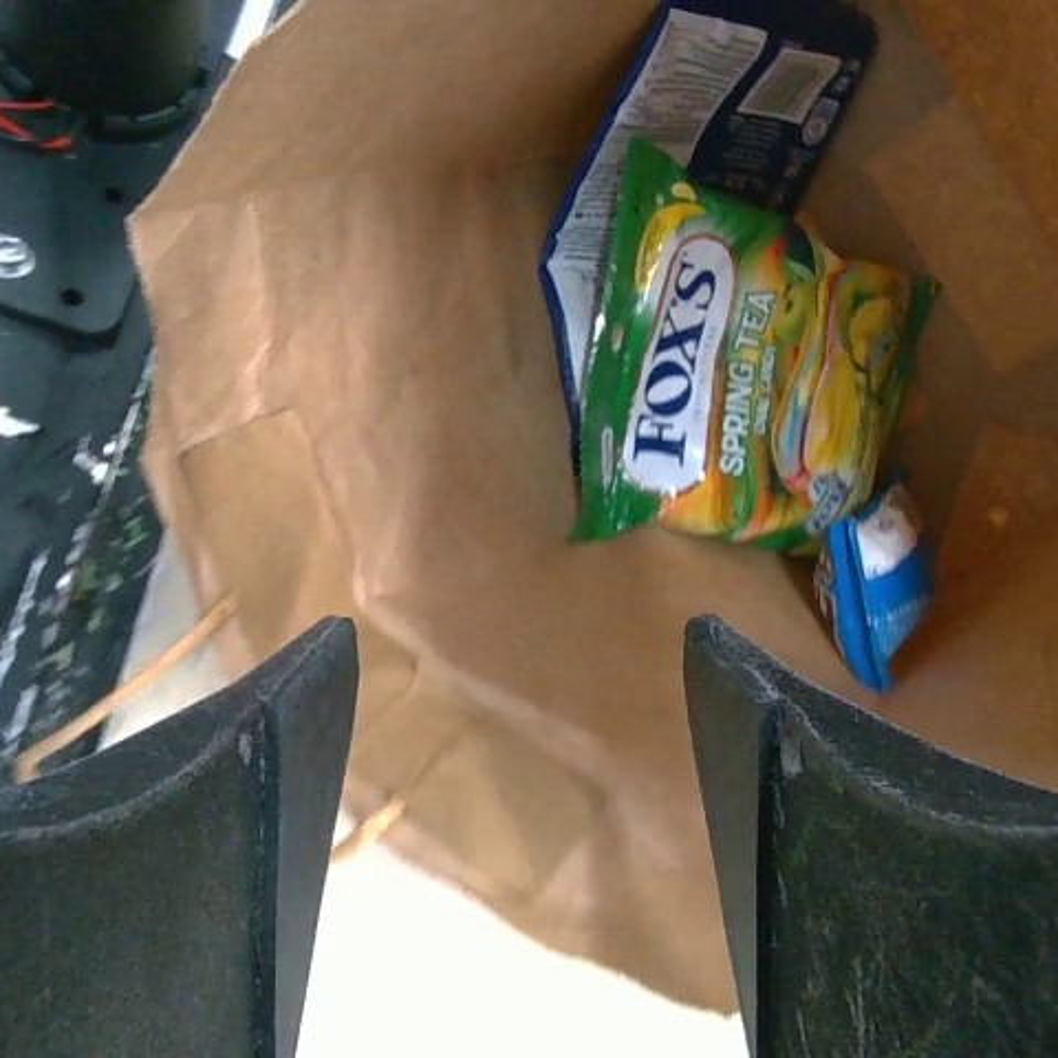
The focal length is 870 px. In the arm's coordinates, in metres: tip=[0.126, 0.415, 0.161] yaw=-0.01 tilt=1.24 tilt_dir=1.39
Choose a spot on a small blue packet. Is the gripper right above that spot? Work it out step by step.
Small blue packet: pixel (878, 585)
Where the gripper would land: (316, 715)
Gap right in the image ~ 0.180 m
Gap up in the image ~ 0.046 m
Image right, in the arm's axes = (cos(yaw), sin(yaw)) = (cos(-0.01), sin(-0.01)) = (1.000, -0.010)
Image up, in the arm's axes = (-sin(yaw), cos(yaw)) = (0.010, 1.000)
Move = gap right * image right + gap up * image up = 0.180 * (1.000, -0.010) + 0.046 * (0.010, 1.000) = (0.180, 0.044) m
Goal = tip + move = (0.126, 0.415) + (0.180, 0.044) = (0.306, 0.459) m
Distance to move = sqrt(0.180**2 + 0.044**2) = 0.185 m
Lined up (within 0.02 m)? 0.185 >= 0.02, so no
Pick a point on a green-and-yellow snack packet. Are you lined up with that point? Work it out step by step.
Green-and-yellow snack packet: pixel (746, 378)
Where the gripper would land: (316, 715)
Gap right in the image ~ 0.145 m
Gap up in the image ~ 0.129 m
Image right, in the arm's axes = (cos(yaw), sin(yaw)) = (cos(-0.01), sin(-0.01)) = (1.000, -0.010)
Image up, in the arm's axes = (-sin(yaw), cos(yaw)) = (0.010, 1.000)
Move = gap right * image right + gap up * image up = 0.145 * (1.000, -0.010) + 0.129 * (0.010, 1.000) = (0.146, 0.128) m
Goal = tip + move = (0.126, 0.415) + (0.146, 0.128) = (0.272, 0.543) m
Distance to move = sqrt(0.146**2 + 0.128**2) = 0.194 m
Lined up (within 0.02 m)? 0.194 >= 0.02, so no
